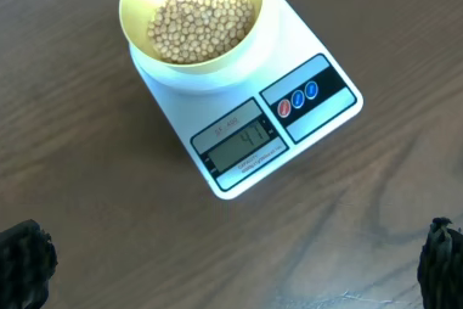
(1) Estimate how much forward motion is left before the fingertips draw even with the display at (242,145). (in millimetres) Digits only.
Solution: 220
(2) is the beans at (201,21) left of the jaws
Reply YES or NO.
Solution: YES
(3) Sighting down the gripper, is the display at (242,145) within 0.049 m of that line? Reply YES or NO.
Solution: NO
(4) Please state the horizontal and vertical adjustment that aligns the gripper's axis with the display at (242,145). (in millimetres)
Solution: 2 to the right, 102 down
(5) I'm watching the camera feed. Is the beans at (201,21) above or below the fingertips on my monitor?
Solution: above
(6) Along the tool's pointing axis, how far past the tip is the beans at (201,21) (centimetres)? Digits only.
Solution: 27.1
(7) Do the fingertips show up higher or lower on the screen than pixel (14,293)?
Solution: higher
